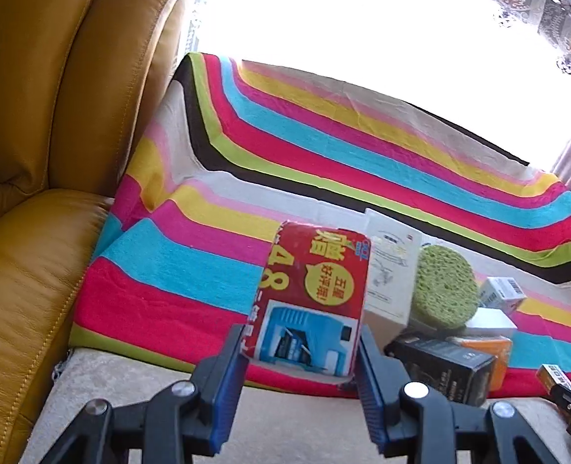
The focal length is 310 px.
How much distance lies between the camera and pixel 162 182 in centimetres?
32.8

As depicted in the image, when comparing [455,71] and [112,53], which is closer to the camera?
[112,53]

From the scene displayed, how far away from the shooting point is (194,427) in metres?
0.06

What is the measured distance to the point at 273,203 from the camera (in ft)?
1.31

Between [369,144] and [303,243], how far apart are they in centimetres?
53.3

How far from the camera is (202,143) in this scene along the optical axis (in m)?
0.42

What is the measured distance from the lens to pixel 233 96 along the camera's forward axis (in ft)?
1.68

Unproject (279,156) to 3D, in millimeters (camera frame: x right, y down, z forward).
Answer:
(-10, -129, 510)

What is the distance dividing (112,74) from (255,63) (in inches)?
14.64

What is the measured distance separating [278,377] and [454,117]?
0.72 m

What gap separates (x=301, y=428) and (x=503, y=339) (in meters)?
0.19

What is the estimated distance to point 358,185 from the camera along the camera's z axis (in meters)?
0.51

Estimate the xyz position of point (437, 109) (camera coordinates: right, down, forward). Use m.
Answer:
(0.361, -0.303, 0.628)

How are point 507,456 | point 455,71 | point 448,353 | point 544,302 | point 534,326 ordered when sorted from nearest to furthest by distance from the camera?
point 507,456 → point 448,353 → point 534,326 → point 544,302 → point 455,71

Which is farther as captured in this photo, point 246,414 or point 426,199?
point 426,199

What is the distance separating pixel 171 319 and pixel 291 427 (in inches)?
4.80

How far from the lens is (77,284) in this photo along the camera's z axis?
8.99 inches

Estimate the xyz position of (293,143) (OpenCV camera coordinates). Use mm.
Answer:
(14, -161, 538)

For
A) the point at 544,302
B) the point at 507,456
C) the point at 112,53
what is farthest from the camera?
the point at 544,302

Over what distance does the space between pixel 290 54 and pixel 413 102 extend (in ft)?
1.00

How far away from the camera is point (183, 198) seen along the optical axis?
330 mm

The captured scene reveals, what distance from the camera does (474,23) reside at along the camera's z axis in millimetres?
478

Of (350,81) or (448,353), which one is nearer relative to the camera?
(448,353)
